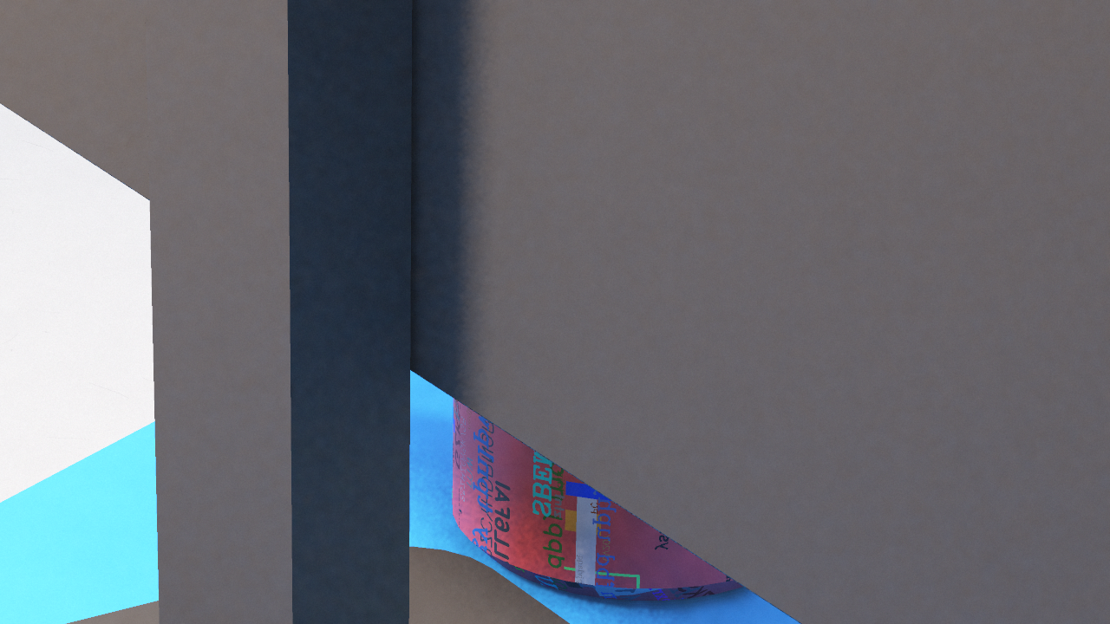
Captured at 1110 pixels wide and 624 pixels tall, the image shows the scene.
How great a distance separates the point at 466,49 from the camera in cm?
63.5

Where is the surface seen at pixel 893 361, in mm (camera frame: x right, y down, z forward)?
(50, 7, 545)

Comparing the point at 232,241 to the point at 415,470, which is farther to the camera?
the point at 415,470

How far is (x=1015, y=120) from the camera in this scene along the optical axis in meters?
0.510

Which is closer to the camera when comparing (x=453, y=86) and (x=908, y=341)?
(x=908, y=341)

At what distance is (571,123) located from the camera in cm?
61.0

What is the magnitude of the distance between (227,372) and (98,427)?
1811 millimetres

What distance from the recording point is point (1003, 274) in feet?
1.700

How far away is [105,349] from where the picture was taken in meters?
2.600

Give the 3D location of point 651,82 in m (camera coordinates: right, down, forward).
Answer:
(0.016, -0.037, 0.587)

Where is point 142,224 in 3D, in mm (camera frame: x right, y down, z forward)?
(-321, -68, 2840)

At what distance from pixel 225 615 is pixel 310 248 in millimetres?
87

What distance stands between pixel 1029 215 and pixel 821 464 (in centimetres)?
7.1

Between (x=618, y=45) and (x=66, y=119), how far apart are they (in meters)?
0.223

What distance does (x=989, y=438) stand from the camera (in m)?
0.528

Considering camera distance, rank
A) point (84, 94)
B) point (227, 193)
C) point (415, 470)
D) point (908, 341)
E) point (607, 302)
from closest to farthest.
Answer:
1. point (908, 341)
2. point (607, 302)
3. point (227, 193)
4. point (84, 94)
5. point (415, 470)

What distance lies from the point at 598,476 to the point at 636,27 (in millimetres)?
82

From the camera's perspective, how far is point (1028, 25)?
503 mm

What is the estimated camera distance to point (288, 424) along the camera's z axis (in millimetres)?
660

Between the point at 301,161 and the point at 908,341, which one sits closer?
the point at 908,341

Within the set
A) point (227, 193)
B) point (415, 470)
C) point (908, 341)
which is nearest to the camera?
point (908, 341)

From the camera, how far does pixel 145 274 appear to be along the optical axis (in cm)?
274.1

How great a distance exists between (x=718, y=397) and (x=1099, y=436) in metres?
0.094
